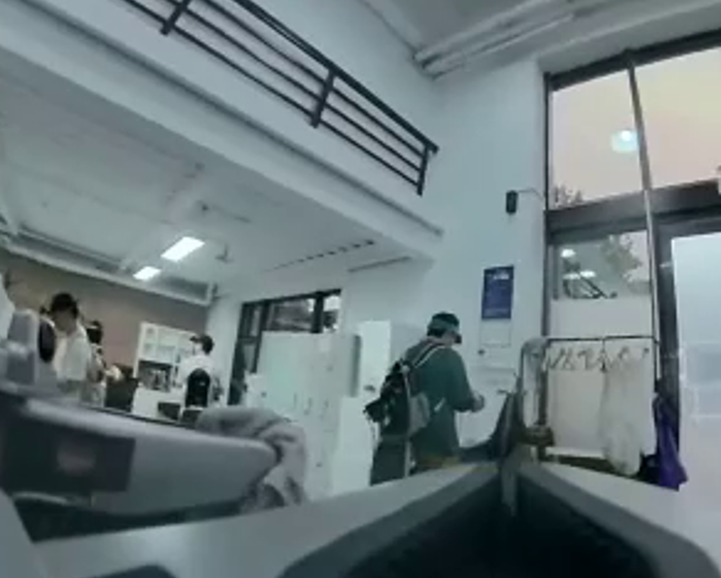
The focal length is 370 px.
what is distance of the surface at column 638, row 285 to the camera That's 7.3 feet.
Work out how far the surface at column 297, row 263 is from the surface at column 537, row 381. It's about 12.5 feet.
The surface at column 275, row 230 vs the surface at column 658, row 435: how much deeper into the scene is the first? I'd say 8.8 feet.
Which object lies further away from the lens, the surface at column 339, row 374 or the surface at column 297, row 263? That would be the surface at column 297, row 263.
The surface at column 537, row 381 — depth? Looks like 8.0 feet.
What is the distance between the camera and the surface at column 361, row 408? Roughly 10.4 feet.
